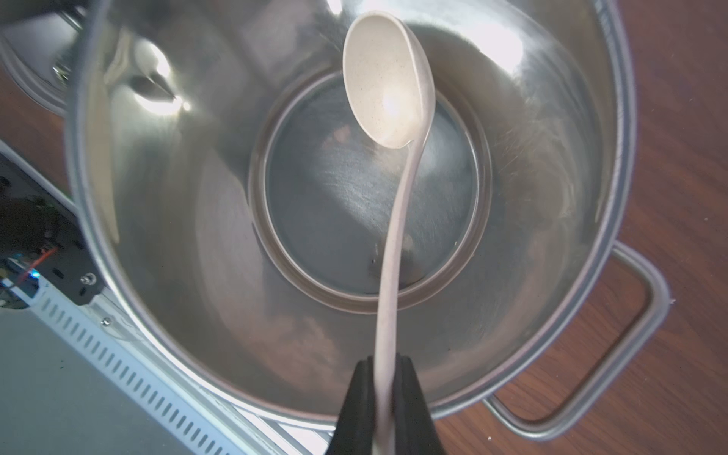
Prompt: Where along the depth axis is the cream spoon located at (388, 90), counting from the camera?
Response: 16.6 centimeters

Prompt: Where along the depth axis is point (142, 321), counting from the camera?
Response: 12.7 centimeters

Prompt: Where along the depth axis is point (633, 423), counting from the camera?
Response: 27.4 centimeters

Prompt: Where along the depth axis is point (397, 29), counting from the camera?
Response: 14.0 centimeters

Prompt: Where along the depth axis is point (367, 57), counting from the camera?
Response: 16.0 centimeters

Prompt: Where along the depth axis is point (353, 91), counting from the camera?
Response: 17.7 centimeters

